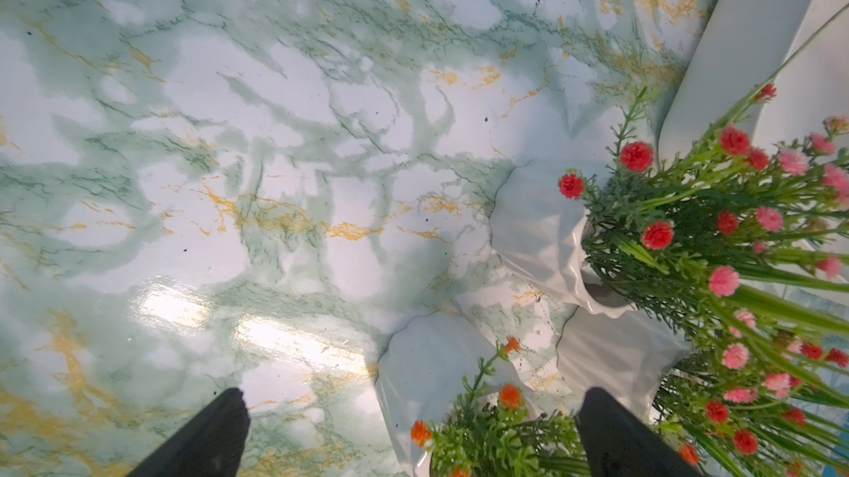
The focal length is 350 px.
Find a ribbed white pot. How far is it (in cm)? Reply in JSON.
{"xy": [536, 220], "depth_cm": 21.7}
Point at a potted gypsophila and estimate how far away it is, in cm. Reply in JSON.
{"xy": [509, 459], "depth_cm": 13.5}
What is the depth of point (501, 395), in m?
0.139
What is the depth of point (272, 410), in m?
0.233
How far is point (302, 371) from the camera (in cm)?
23.6
